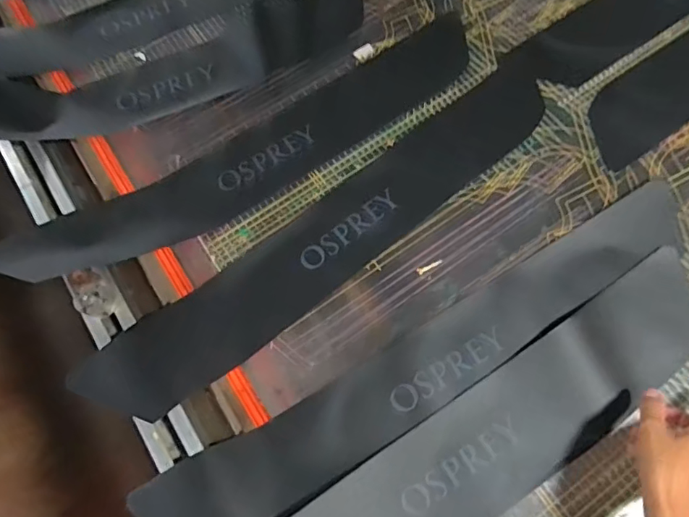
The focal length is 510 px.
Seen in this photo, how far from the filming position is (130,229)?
0.69 m

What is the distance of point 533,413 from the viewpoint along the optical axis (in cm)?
54.8

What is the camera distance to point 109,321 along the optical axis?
2.062 feet

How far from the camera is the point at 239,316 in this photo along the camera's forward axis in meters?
0.64

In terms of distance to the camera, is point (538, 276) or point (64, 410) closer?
point (538, 276)

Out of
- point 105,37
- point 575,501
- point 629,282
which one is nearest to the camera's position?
point 575,501

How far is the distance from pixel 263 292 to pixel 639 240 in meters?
0.47

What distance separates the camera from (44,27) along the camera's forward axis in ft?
2.77

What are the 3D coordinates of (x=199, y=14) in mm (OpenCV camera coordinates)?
(-245, -416, 887)

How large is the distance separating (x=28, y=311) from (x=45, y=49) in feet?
2.63

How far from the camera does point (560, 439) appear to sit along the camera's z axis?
53.2 centimetres

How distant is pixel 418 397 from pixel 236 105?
0.49 meters

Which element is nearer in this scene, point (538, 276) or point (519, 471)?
point (519, 471)

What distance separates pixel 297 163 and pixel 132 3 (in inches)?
16.73

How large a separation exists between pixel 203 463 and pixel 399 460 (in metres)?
0.21

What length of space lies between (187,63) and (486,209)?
517mm

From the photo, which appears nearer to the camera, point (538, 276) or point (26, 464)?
point (538, 276)

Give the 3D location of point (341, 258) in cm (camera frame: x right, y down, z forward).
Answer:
(-0.2, 0.1, 65.1)

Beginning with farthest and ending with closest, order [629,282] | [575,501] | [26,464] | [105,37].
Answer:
[26,464]
[105,37]
[629,282]
[575,501]

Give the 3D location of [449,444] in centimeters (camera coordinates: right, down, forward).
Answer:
(11.5, 20.4, 55.3)

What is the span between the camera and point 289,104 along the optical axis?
76.0cm

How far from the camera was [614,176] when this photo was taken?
648mm

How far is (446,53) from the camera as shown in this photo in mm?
759
